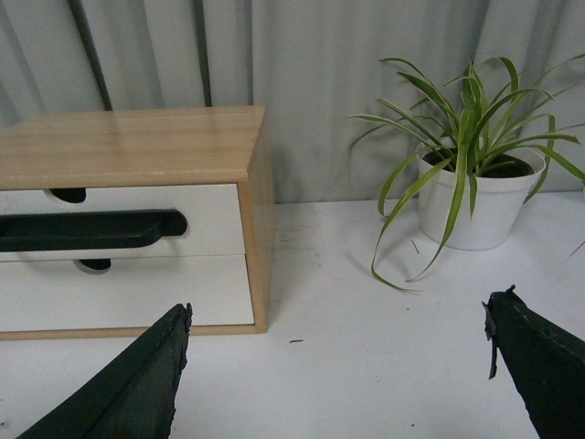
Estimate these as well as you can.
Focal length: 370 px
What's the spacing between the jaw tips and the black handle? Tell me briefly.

I'd put it at 31.1 cm.

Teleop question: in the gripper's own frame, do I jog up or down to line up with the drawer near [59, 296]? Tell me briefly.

You'd move down.

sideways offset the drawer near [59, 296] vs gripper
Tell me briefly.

26.8 cm to the left or so.

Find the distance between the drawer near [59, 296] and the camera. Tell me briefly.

40.1 cm from the camera.

